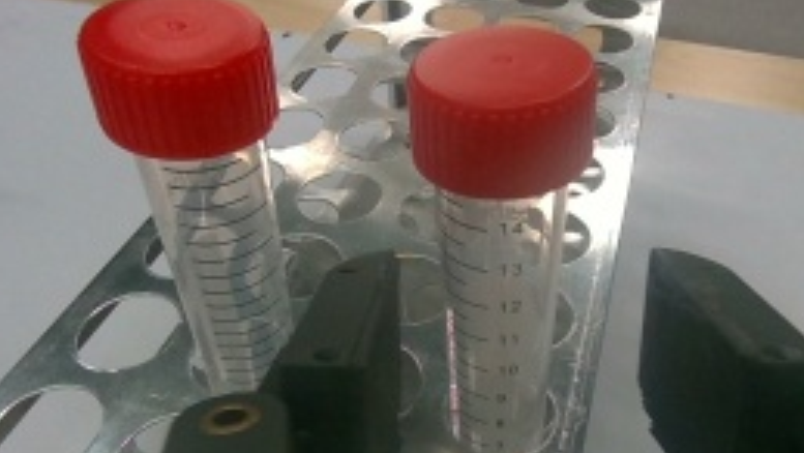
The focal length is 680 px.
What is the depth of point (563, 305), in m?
0.132
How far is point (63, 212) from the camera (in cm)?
25.8
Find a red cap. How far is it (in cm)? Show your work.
Location: (172, 44)
Edges: (90, 88), (272, 62)
Apparent size = √((272 − 90)² + (88 − 62)²) = 184 px
Actual size ≈ 2.0 cm
Depth = focal length × actual size ÷ apparent size = 680 × 2.0 ÷ 184 = 7.4 cm
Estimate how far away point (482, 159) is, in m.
0.071
